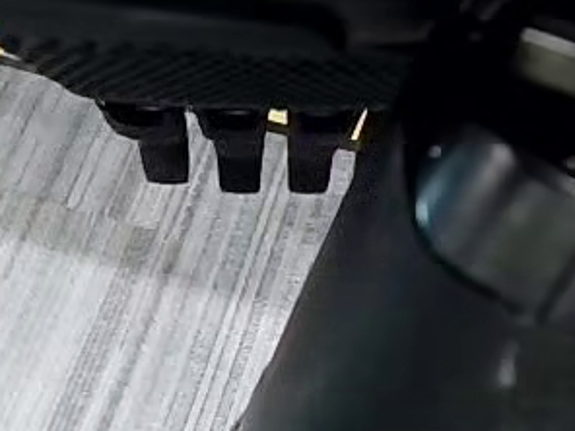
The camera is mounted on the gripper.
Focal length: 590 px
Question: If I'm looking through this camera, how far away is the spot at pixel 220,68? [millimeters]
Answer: 76 mm.

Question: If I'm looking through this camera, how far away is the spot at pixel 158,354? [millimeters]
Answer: 622 mm.

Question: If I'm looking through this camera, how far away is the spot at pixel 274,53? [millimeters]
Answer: 66 mm.

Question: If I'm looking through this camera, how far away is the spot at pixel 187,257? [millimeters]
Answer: 667 mm.

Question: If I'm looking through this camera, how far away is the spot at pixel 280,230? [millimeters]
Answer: 673 mm.

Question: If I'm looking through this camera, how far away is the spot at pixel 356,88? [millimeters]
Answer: 77 mm.

